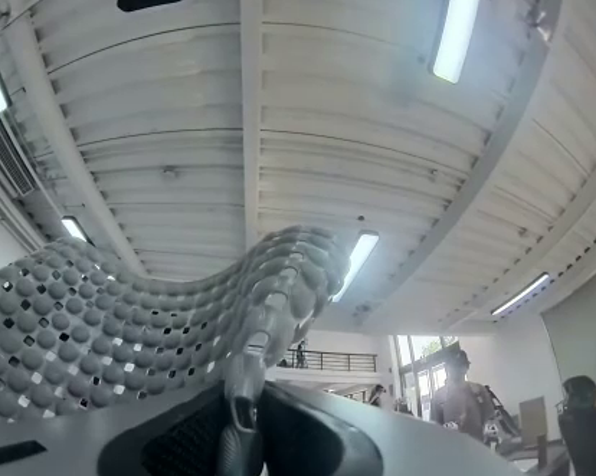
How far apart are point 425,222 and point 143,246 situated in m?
3.199

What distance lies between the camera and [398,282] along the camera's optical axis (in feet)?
8.876

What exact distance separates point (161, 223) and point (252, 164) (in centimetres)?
128.3

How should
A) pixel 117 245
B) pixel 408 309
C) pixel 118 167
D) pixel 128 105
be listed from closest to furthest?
pixel 128 105, pixel 118 167, pixel 117 245, pixel 408 309

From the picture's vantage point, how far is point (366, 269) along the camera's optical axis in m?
2.687

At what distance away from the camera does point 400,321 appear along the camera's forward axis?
3762 mm

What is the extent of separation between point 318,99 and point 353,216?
1066mm

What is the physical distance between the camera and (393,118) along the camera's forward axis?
4.830 feet

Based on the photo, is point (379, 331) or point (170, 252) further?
point (379, 331)

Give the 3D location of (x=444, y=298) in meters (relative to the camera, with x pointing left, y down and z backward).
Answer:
(-2.406, 0.884, -3.244)

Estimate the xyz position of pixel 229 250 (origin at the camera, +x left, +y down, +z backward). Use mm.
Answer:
(780, 139, -2411)

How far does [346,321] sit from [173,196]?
10.629ft

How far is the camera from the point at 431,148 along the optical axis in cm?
161.5

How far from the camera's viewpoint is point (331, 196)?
193.2cm

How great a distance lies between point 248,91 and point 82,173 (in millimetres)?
1697

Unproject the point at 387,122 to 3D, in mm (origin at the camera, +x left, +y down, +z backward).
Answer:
(-652, -820, -1497)

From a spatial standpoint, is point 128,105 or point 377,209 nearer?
point 128,105

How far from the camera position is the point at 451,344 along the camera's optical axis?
5.344 meters

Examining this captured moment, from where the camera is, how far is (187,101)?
1.296 meters

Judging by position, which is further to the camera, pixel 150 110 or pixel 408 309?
pixel 408 309

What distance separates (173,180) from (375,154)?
65.54 inches

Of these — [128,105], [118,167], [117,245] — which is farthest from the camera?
[117,245]

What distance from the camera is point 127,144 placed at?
1414 mm
